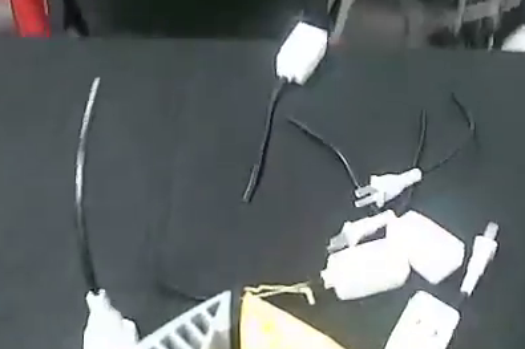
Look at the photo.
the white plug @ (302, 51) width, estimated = 3.7 cm
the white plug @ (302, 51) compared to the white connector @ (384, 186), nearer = The white connector
